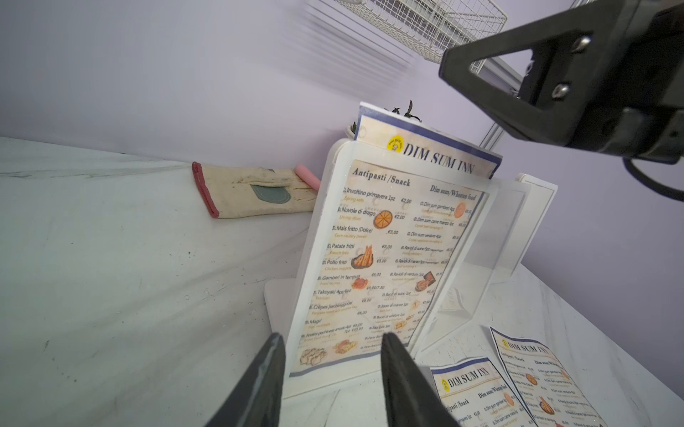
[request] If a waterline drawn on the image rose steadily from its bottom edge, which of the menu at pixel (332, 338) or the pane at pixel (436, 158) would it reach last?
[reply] The pane
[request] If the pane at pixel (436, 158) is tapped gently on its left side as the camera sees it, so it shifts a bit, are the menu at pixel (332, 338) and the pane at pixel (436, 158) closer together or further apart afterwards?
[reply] Further apart
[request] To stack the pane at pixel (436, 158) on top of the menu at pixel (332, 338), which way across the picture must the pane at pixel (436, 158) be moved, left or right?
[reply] Left
